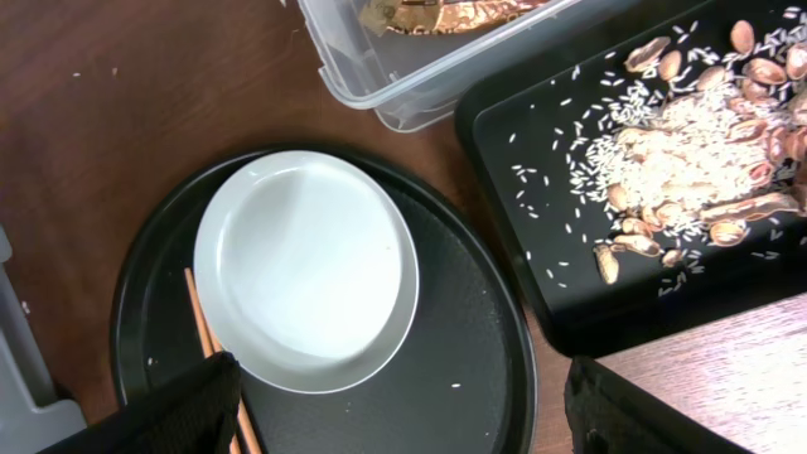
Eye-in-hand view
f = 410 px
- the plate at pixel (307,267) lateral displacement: 7.6cm left
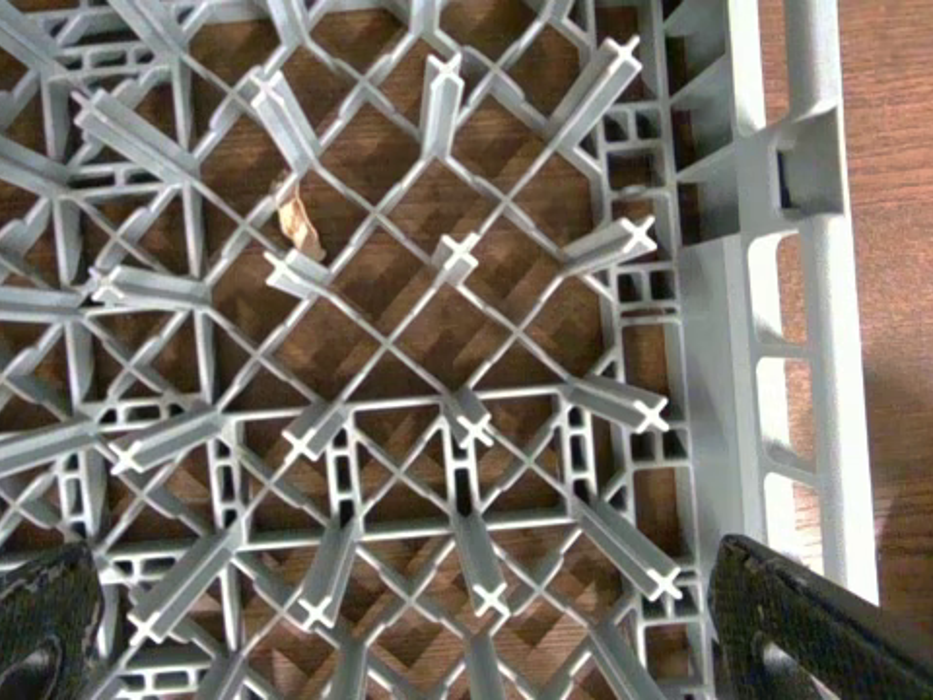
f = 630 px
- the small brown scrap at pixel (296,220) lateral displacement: 5.0cm left
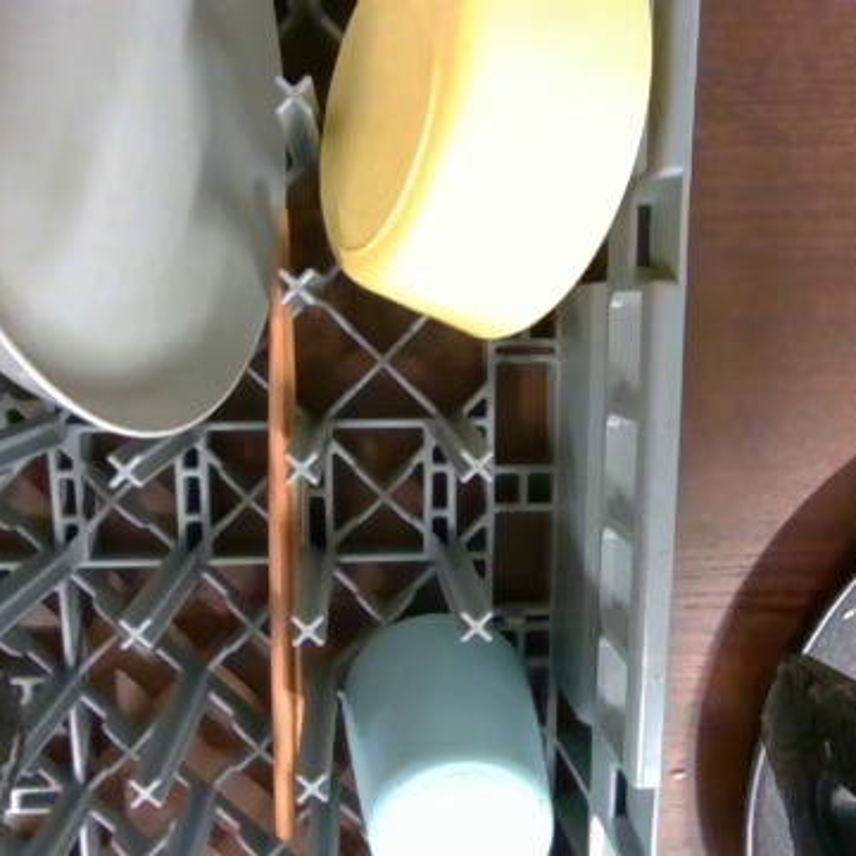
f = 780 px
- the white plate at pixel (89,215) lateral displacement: 7.8cm left
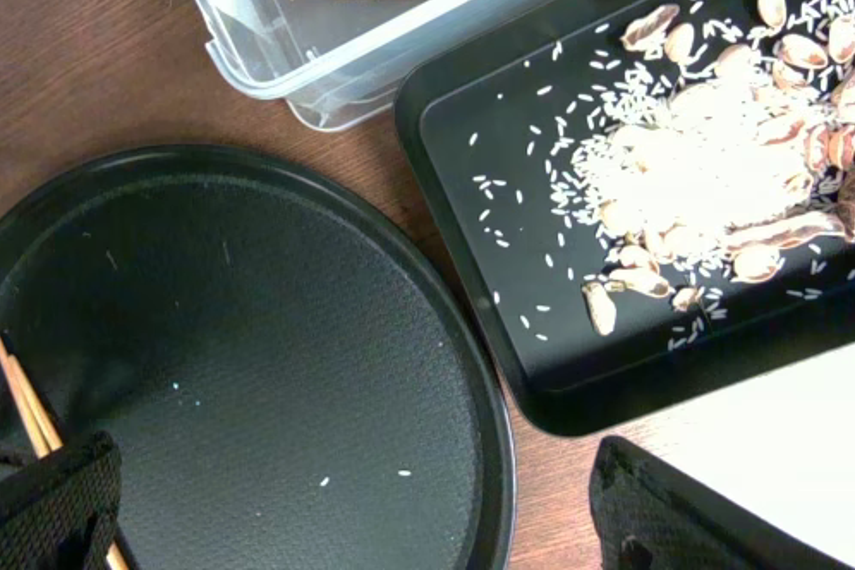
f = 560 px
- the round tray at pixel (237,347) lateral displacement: 6.7cm left
